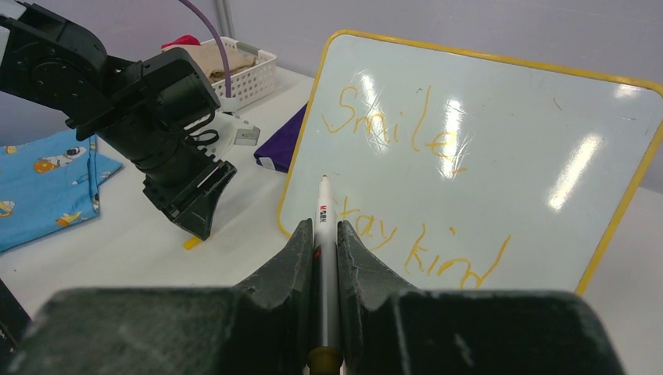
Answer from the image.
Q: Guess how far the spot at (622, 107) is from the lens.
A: About 0.288 m
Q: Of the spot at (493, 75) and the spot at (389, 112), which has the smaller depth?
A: The spot at (493, 75)
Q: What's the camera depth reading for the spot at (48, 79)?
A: About 0.272 m
